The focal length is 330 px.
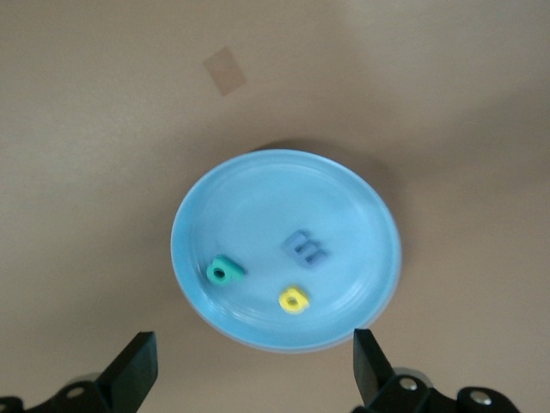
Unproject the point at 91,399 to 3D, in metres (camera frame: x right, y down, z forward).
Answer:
(-0.056, 0.057, 0.099)

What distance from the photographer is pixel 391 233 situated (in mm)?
273

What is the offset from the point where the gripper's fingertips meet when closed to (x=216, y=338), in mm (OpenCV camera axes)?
(-56, 77, 197)

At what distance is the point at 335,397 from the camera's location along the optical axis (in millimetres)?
379

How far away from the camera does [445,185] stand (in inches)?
10.82

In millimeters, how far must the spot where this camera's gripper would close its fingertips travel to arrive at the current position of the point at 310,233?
145

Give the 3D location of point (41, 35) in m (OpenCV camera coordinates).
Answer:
(-0.185, -0.137, 0.260)

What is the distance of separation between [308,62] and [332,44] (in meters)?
0.021

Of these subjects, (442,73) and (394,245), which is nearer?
(442,73)

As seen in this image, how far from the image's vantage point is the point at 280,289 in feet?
1.060

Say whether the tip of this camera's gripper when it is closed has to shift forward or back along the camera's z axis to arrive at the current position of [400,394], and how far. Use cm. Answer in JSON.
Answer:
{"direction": "back", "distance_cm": 6.5}

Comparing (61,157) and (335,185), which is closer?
(335,185)

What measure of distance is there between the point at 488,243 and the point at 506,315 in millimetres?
84

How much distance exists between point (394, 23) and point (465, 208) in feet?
0.519

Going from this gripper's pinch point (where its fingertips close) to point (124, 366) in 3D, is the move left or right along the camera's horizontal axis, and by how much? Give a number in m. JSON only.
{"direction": "left", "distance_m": 0.045}

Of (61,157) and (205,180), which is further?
(61,157)

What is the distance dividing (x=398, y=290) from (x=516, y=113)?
176 millimetres

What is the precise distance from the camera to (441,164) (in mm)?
269

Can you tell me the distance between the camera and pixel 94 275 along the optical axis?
34.4 centimetres

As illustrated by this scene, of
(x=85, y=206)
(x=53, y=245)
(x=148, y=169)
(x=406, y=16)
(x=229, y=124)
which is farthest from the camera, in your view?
(x=53, y=245)

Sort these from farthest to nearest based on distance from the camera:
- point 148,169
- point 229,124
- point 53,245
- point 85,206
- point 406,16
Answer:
1. point 53,245
2. point 85,206
3. point 148,169
4. point 229,124
5. point 406,16

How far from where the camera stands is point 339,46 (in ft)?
0.797

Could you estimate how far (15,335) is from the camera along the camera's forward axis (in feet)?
1.274

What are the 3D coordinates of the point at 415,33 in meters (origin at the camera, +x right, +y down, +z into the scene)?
(0.098, -0.126, 0.235)

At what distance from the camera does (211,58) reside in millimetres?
254

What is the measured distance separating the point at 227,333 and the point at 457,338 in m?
0.230

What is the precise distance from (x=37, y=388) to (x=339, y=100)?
19.65 inches
